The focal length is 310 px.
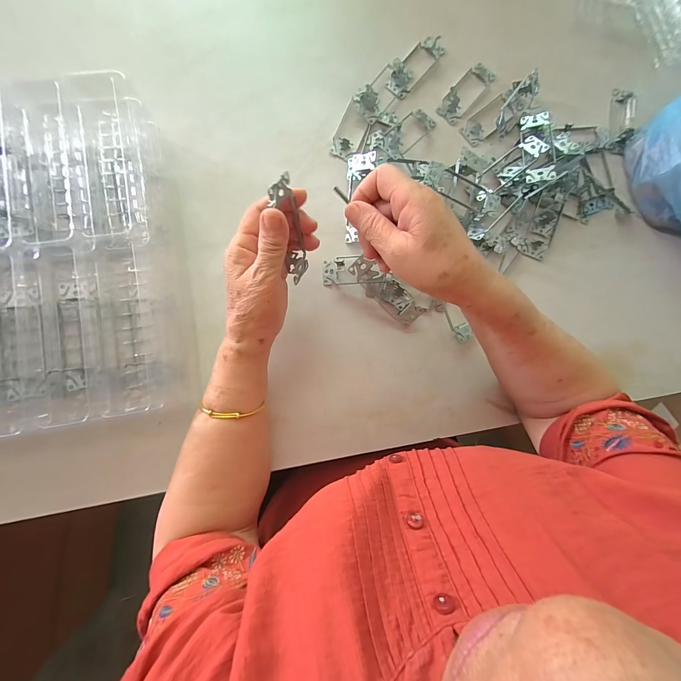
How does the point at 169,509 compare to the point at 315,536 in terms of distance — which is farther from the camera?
the point at 169,509

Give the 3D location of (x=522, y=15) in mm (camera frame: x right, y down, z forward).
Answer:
(278, -497, 474)

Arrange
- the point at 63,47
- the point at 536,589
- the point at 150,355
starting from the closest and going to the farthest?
the point at 536,589 < the point at 150,355 < the point at 63,47

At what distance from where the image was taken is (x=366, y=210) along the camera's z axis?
26.8cm

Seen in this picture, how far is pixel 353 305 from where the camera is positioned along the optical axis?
1.299 feet

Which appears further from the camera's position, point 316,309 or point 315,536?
point 316,309

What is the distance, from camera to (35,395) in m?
0.296

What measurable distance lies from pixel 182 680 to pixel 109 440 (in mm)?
253

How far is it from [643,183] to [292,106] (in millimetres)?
495

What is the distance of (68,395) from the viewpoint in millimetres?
300

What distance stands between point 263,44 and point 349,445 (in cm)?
53.9

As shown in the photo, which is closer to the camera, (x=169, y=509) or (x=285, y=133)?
(x=169, y=509)

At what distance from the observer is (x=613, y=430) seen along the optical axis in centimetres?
27.6

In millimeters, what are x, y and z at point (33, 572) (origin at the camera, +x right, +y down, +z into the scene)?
(-647, 488, 654)

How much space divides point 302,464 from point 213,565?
130 mm

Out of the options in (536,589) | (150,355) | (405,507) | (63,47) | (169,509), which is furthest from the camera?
(63,47)

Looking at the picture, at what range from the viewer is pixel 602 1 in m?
0.464

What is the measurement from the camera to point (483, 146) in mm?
437

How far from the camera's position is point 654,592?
0.169m

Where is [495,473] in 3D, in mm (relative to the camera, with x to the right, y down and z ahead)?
(125, 107, 250)

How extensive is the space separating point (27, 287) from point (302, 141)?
35.1 cm

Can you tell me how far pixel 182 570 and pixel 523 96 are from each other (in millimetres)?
691

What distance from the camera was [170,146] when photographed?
38.3 centimetres
